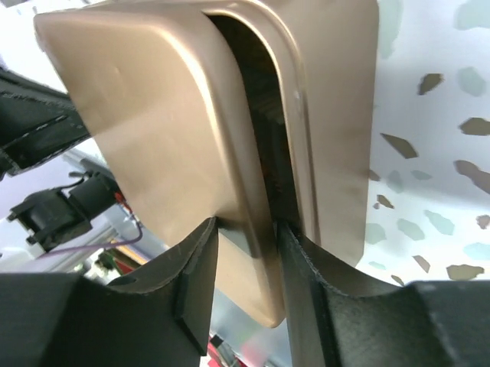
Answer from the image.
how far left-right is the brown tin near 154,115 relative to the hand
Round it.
Approximately 4 centimeters to the left.

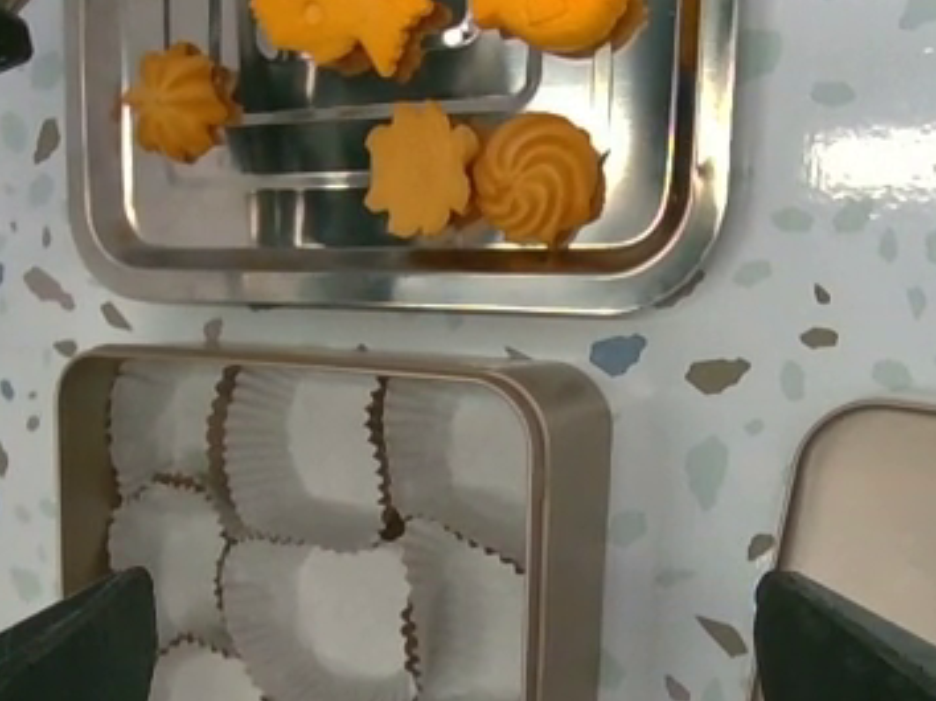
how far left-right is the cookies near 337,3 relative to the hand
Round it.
Approximately 4 centimeters to the left.

